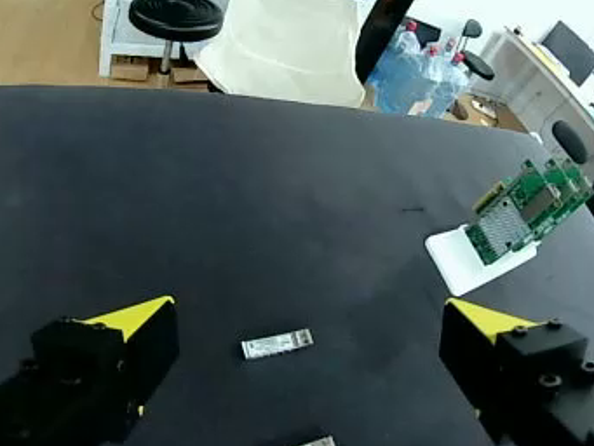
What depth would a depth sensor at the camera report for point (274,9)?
1156 millimetres
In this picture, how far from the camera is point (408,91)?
1912 millimetres
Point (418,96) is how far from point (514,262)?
1713 millimetres
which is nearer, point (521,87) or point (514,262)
Point (514,262)
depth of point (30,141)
273 millimetres
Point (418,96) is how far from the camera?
1930 millimetres
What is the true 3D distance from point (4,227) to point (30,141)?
94 millimetres
